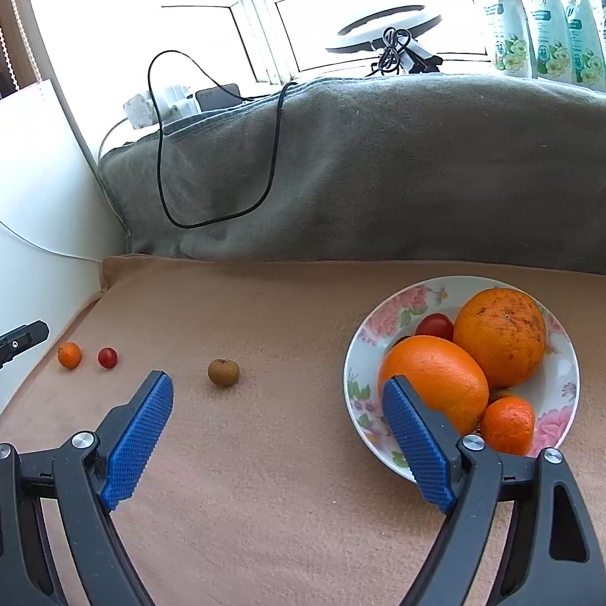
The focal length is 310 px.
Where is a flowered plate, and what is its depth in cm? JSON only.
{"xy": [413, 301], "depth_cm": 24.5}
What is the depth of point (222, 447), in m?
0.225
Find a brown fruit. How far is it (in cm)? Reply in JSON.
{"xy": [223, 371], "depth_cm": 26.2}
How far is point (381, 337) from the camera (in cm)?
23.3
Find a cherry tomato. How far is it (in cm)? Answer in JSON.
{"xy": [438, 324], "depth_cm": 20.9}
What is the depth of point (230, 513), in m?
0.177
